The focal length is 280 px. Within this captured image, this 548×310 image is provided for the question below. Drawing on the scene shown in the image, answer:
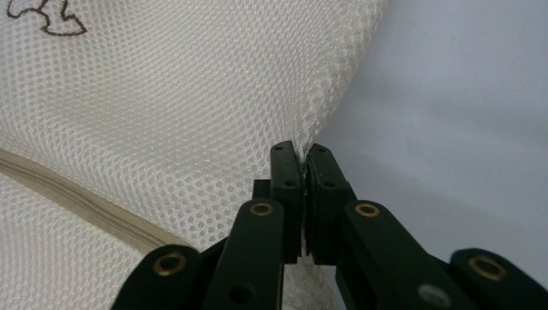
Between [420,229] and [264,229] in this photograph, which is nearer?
[264,229]

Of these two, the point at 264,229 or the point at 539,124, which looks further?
the point at 539,124

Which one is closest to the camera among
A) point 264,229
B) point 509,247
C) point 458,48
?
point 264,229

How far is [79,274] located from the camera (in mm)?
127

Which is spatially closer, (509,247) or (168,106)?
(509,247)

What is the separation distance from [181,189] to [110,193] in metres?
0.04

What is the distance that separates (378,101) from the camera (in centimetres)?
13.9

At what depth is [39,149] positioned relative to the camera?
16.3cm

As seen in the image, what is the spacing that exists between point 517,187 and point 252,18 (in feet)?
0.51

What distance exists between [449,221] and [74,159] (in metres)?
0.19

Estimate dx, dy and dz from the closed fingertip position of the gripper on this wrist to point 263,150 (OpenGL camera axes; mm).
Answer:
(-14, 11, -20)

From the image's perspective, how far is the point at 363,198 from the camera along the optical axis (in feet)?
0.42

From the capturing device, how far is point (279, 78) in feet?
0.48

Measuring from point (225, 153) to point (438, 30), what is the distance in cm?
12.7

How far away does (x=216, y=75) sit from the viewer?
161 mm

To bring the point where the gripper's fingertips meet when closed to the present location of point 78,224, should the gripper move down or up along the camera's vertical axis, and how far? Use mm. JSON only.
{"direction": "down", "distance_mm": 26}

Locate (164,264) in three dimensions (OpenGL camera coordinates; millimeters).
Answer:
(-22, -23, -58)

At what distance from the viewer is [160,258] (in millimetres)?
58

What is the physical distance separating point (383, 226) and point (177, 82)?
5.57 inches

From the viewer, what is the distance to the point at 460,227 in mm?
117

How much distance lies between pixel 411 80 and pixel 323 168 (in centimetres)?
8.4

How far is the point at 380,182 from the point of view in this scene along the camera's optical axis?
0.13m

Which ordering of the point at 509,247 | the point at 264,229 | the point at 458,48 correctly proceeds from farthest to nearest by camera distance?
the point at 458,48
the point at 509,247
the point at 264,229

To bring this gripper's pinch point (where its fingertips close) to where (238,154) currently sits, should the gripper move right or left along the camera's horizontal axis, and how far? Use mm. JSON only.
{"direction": "left", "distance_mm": 26}

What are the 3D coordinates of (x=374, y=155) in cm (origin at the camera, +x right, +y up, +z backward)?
(4.8, 0.0, -13.2)

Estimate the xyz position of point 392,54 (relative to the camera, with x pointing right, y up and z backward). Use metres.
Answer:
(0.062, 0.052, -0.145)

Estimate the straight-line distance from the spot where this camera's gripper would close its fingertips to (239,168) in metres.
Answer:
0.03
